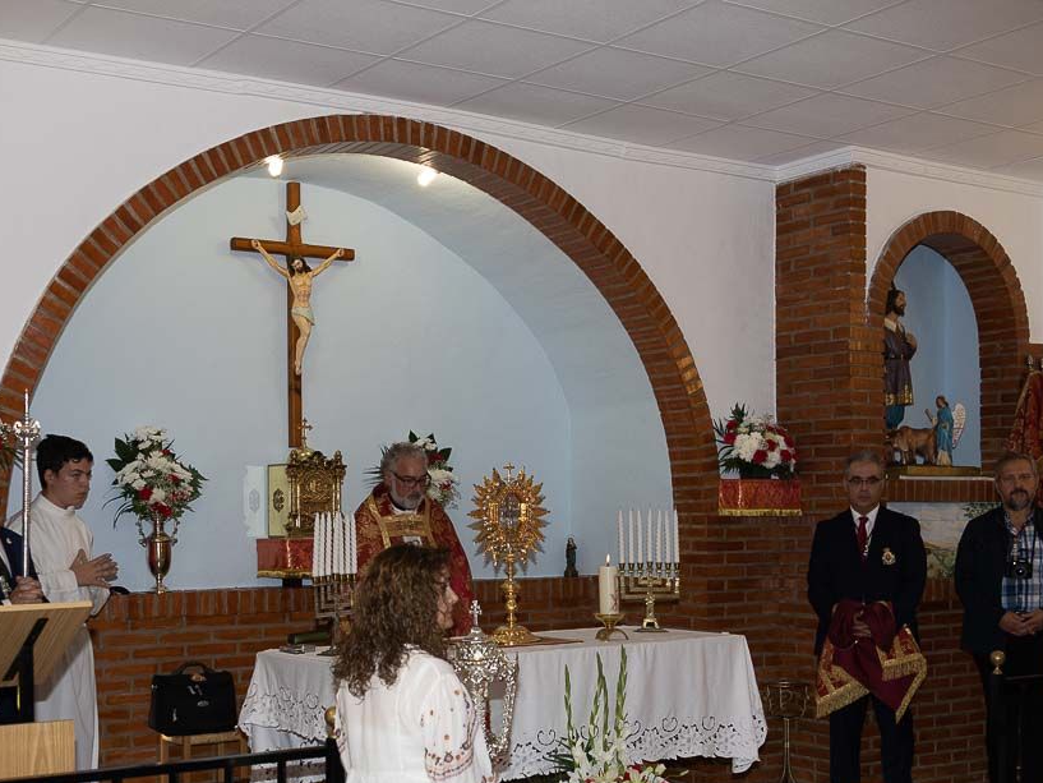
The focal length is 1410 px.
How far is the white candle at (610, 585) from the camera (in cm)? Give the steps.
Opposite edges: (608, 555), (609, 615)
True size ≈ 30.3 cm
Size in the image = √((609 − 608)² + (615 − 555)²) = 60 px
Depth = focal length × true size / size in the image = 1410 × 30.3 / 60 = 712.0 cm
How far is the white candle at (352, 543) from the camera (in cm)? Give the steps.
Opposite edges: (350, 513), (354, 574)
True size ≈ 28.0 cm
Size in the image = √((354 − 350)² + (574 − 513)²) = 61 px
Depth = focal length × true size / size in the image = 1410 × 28.0 / 61 = 647.2 cm
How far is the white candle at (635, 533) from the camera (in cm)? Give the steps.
Opposite edges: (635, 510), (637, 563)
True size ≈ 27.3 cm
Size in the image = √((637 − 635)² + (563 − 510)²) = 53 px
Depth = focal length × true size / size in the image = 1410 × 27.3 / 53 = 726.3 cm
